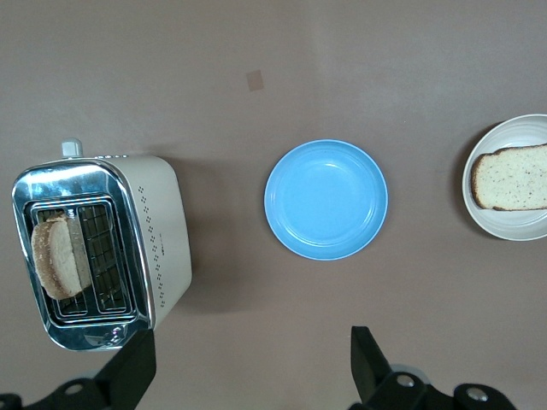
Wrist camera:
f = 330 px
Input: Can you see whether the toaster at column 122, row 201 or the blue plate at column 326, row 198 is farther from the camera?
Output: the blue plate
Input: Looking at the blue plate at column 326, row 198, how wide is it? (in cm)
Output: 20.0cm
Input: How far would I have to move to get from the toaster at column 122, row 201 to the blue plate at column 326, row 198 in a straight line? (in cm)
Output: 31.0cm
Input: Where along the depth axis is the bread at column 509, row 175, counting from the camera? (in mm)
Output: 519mm
